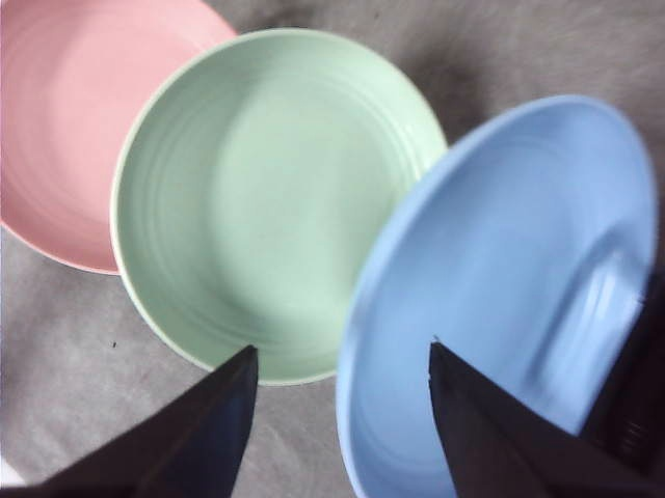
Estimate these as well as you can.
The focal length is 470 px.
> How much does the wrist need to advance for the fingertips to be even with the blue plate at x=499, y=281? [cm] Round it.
9 cm
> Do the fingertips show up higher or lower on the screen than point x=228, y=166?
Lower
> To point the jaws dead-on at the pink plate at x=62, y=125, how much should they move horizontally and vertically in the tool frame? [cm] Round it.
Left 19 cm; up 3 cm
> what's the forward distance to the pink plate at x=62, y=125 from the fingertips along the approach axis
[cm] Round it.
22 cm
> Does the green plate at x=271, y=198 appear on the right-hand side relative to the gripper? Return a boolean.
False
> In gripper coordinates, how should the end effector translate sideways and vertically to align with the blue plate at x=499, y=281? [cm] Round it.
Right 7 cm; down 2 cm
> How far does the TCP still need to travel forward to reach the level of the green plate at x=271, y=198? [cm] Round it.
16 cm
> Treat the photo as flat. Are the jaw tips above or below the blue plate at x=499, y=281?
Below
